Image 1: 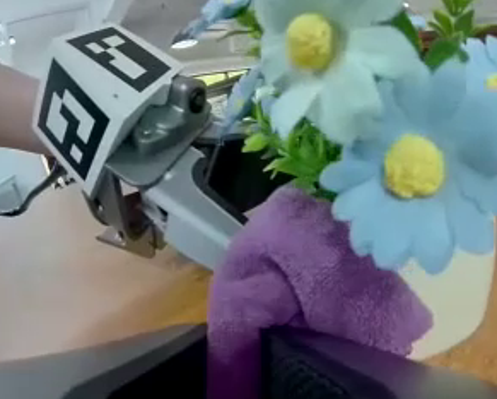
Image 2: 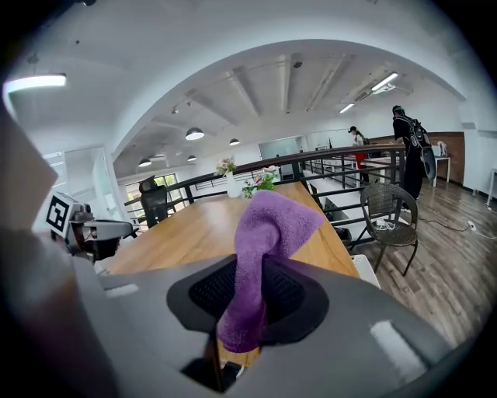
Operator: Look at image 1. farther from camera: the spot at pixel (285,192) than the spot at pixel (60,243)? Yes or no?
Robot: no
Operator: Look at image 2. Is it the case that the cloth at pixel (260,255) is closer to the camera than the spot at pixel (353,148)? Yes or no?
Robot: yes
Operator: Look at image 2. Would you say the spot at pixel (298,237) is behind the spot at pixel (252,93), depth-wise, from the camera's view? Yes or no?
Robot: no
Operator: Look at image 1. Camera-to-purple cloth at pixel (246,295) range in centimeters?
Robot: 9.9 cm
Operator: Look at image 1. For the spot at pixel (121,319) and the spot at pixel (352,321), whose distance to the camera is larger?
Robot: the spot at pixel (121,319)
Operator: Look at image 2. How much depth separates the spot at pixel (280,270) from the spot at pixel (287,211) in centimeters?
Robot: 3.4 cm
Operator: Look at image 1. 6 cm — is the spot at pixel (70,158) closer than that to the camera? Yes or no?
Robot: no
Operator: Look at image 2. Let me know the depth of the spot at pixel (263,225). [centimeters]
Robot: 10.7 cm
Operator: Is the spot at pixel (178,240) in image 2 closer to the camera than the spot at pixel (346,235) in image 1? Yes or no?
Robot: no
